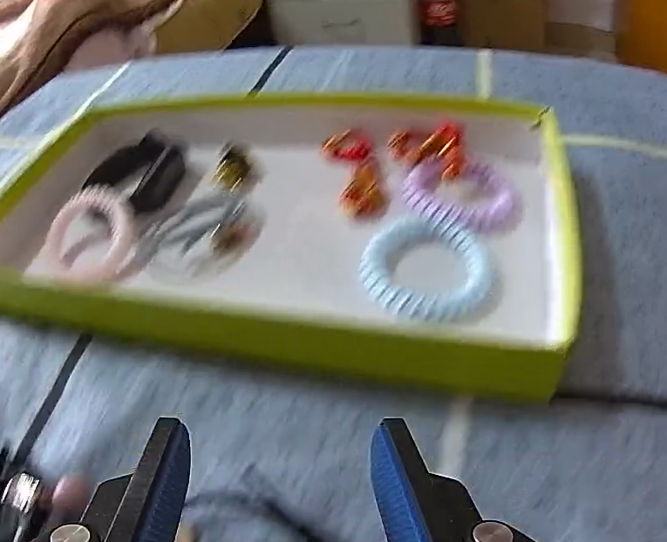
What's the distance to pixel [511, 130] from the camera position?
0.258 m

From the camera's point of view, is pixel [471, 482] or pixel [282, 16] farther away?
pixel [282, 16]

How far is pixel [98, 116] from where the picture was taken?
0.316 m

What's the camera depth reading for pixel [396, 19]?
1.276 m

In this picture, how far from the camera is pixel [41, 360]?
0.207 m

How far into the scene is pixel [663, 150], counting from the camera?
0.265 m

